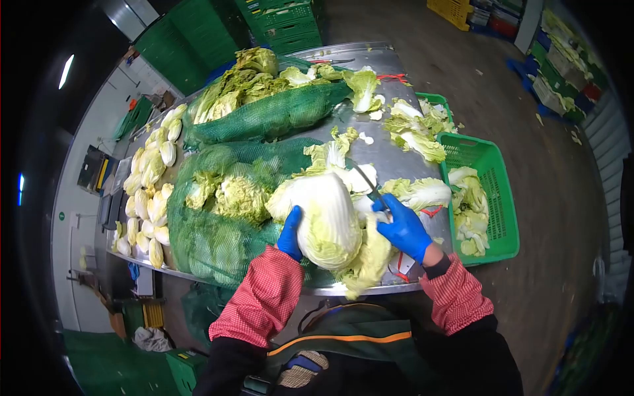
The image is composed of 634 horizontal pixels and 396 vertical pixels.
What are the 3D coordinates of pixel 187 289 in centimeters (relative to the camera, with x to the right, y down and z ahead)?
(-144.7, 85.3, 155.4)

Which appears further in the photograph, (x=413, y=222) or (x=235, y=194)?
(x=235, y=194)

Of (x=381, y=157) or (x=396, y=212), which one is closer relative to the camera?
(x=396, y=212)

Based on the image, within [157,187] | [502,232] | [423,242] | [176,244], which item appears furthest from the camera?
[157,187]

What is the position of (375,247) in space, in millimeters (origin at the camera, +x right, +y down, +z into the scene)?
(90, 83, 389)

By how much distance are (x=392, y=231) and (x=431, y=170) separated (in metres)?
0.34

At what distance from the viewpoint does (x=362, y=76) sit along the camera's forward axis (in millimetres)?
655

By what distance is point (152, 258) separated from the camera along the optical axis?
0.64m

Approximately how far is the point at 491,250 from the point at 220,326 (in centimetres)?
105.9

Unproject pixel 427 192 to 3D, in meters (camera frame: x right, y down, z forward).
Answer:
(0.282, -0.037, 0.536)

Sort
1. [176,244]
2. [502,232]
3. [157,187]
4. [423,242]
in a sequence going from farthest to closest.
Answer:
[157,187] > [502,232] > [176,244] > [423,242]

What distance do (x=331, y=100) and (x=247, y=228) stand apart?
529 mm

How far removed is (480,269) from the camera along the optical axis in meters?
0.98

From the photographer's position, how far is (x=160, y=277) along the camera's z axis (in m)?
1.70

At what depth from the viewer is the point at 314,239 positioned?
34.8 centimetres

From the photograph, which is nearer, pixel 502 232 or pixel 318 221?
pixel 318 221

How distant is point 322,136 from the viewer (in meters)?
0.68

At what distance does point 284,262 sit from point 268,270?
3.6cm

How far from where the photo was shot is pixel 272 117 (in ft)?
2.00

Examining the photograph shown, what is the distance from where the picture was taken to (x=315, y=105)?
0.61m

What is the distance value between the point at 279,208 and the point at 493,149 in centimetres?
98.0

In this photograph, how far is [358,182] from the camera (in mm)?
582

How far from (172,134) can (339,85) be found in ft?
3.23
